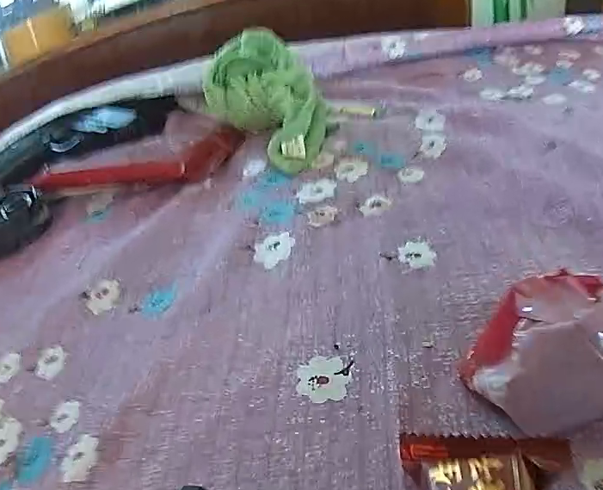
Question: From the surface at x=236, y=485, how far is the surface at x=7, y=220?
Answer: 11 inches

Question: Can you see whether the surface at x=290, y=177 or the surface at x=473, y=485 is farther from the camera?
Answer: The surface at x=290, y=177

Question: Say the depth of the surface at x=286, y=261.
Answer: 10 inches

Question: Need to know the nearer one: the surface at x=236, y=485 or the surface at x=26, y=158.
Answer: The surface at x=236, y=485

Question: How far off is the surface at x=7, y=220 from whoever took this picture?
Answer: 14 inches

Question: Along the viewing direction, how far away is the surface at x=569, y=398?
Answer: 6 inches

